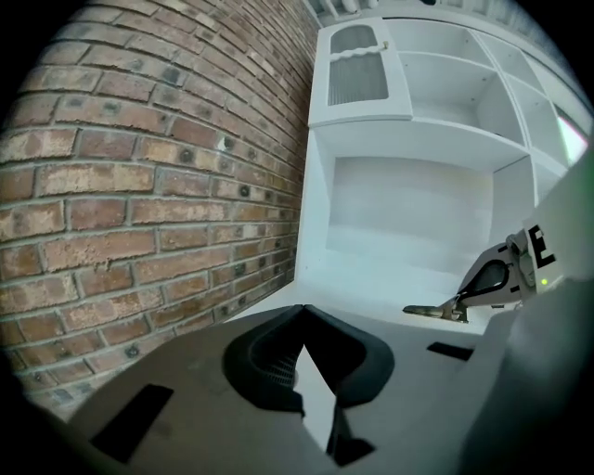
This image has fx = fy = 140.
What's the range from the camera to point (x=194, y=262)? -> 281 millimetres
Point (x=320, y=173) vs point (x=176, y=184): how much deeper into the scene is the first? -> 243 millimetres
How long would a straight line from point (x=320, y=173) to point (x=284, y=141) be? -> 191 millimetres
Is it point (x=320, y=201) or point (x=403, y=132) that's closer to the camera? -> Point (x=403, y=132)
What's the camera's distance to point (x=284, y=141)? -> 467 millimetres
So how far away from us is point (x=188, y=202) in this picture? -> 250 millimetres
